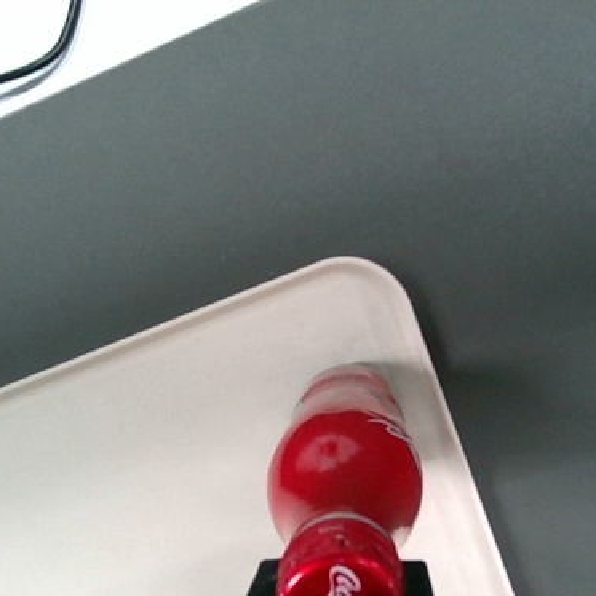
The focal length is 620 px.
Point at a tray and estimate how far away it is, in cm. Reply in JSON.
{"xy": [74, 510], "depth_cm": 33.1}
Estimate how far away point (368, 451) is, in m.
0.173
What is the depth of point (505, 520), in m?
0.309
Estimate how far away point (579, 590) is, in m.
0.308
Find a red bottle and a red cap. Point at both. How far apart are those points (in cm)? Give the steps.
Red bottle: pixel (344, 472), depth ≈ 16.8 cm
Red cap: pixel (341, 568), depth ≈ 12.3 cm
Difference across the image ≈ 1.3 cm
Depth difference = 16.8 - 12.3 = 4.5 cm
Total distance = √(difference across the image² + depth difference²) = √(1.3² + 4.5²) = 4.7 cm
